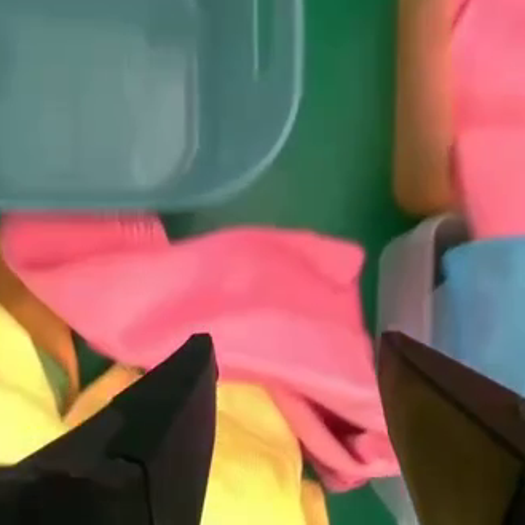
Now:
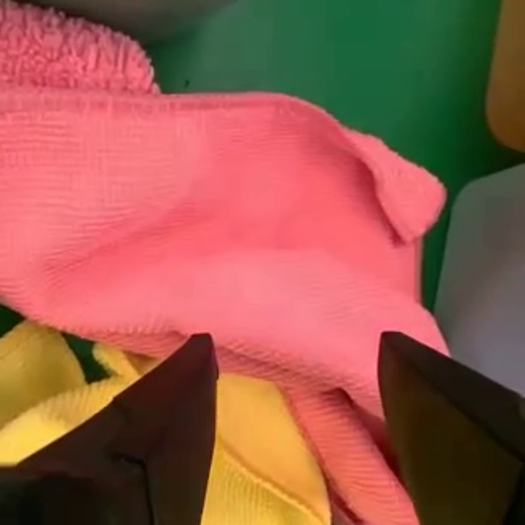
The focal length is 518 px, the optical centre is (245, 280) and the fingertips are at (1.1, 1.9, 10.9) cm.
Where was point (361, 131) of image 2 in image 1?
[300, 230]
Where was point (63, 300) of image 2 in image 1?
[135, 351]
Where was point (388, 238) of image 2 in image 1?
[330, 289]
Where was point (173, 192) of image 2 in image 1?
[186, 286]
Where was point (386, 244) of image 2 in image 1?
[330, 293]
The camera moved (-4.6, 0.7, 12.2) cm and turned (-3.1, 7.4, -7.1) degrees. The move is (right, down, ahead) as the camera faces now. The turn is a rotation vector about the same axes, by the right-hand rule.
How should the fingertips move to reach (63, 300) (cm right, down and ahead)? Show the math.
Same point in image 1: (135, 351)
Lens distortion: small
Without the rotation = (135, 351) rotated by (3.1, -7.4, 7.1) degrees = (57, 306)
Disparity in x = 57 - 63 = -6 px, too small to triangulate
Depth ≈ 13.2 cm
Right of the camera = (x - centre x) × depth / focal length = (63 - 245) × 13.2 / 518 = -4.6 cm
Down from the camera = (y - centre y) × depth / focal length = (300 - 280) × 13.2 / 518 = 0.5 cm
From the fingertips = (right, down, depth) - fingertips = (-4.6, 0.5, 13.2) - (1.1, 1.9, 10.9) = (-5.7, -1.4, 2.3) cm
Is that point where the fingertips would close? no
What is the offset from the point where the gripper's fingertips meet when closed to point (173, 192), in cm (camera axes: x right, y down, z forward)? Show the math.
Same point in image 1: (186, 286)
Lens distortion: small
Without the rotation = (186, 286) rotated by (3.1, -7.4, 7.1) degrees = (118, 246)
Disparity in x = 118 - 173 = -55 px
Pixels from centre = 118 - 245 = -127 px
Depth = (focal length × move right - pixels from centre × move ahead) / disparity = (518 × (-4.6) - (-127) × 12.2) / (-55) = (-2382.8 - (-1549.4)) / (-55) = -833.4 / (-55) = 15.2 cm
Right of the camera = (x - centre x) × depth / focal length = (173 - 245) × 15.2 / 518 = -2.1 cm
Down from the camera = (y - centre y) × depth / focal length = (192 - 280) × 15.2 / 518 = -2.6 cm
From the fingertips = (right, down, depth) - fingertips = (-2.1, -2.6, 15.2) - (1.1, 1.9, 10.9) = (-3.2, -4.5, 4.3) cm
Is that point where the fingertips would close? no
